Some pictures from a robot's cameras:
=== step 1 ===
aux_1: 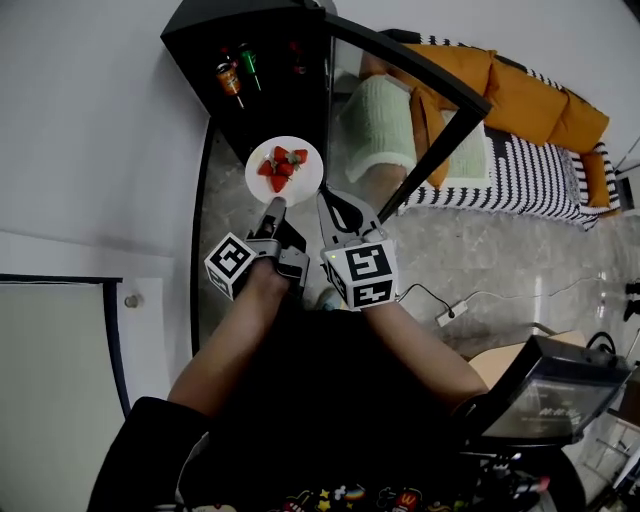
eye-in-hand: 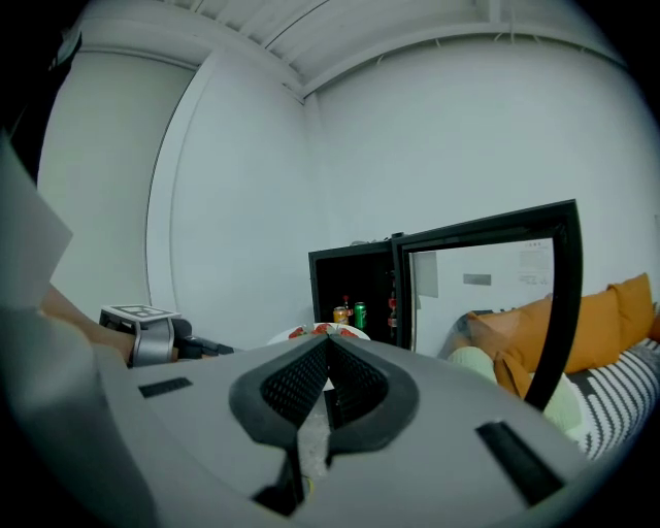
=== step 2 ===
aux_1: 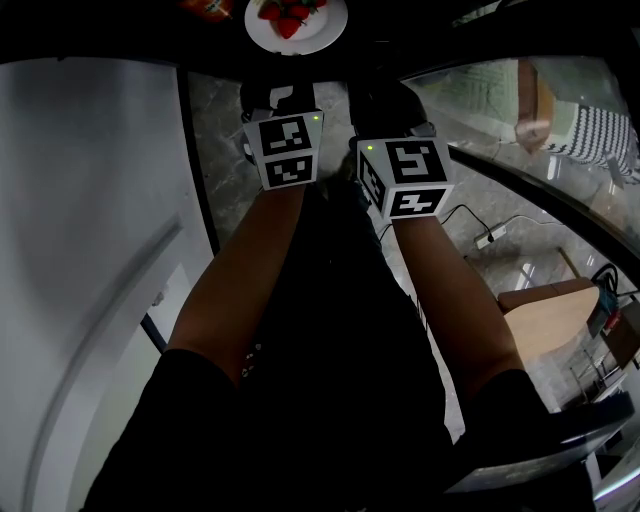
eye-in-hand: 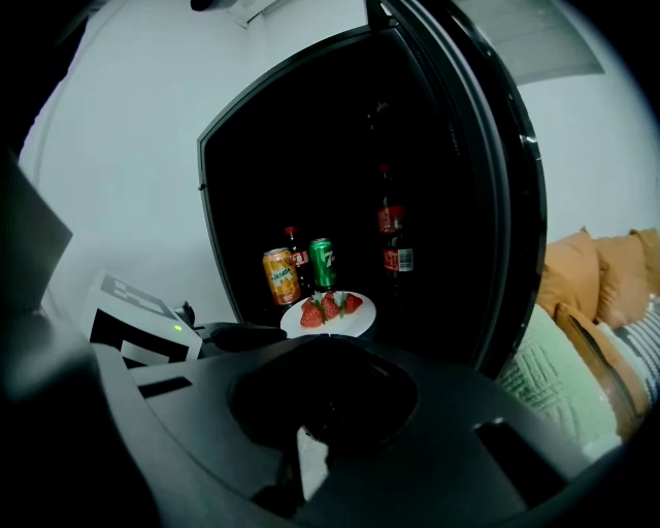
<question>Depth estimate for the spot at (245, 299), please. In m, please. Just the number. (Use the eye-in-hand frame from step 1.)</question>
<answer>0.686</answer>
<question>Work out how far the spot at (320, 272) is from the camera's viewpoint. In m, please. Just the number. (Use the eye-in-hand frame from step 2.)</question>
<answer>0.361</answer>
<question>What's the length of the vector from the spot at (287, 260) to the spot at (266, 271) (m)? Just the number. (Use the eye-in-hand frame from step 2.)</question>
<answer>0.047</answer>
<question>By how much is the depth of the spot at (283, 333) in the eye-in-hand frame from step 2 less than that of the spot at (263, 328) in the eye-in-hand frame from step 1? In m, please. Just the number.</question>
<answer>0.546</answer>
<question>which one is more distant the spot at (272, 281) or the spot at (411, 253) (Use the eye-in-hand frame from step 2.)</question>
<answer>spot at (272, 281)</answer>
